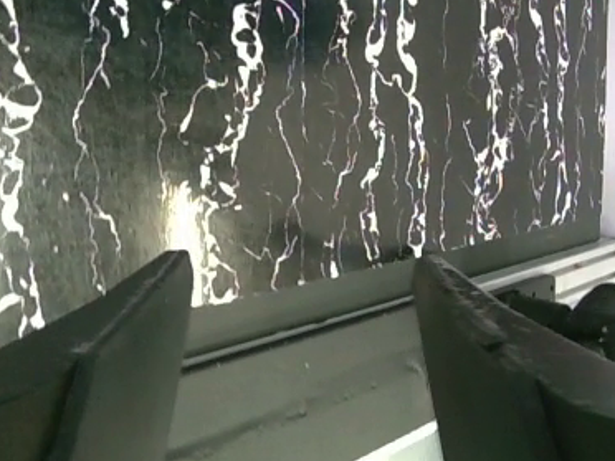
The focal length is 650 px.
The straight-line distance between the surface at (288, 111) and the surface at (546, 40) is 380 millimetres.
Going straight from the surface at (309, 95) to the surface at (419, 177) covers 148 millimetres.
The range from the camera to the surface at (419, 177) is 576 millimetres.
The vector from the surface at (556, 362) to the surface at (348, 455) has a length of 500 millimetres.
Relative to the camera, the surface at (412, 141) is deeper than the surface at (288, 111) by 97 millimetres.
